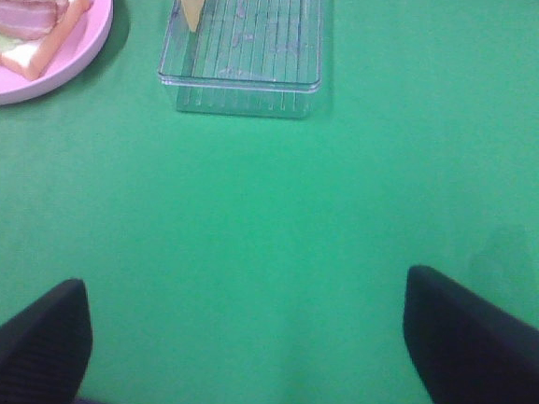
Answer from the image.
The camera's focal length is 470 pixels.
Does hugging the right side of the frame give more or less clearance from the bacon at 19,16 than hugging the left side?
more
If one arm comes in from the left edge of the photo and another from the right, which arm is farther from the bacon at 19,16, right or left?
right
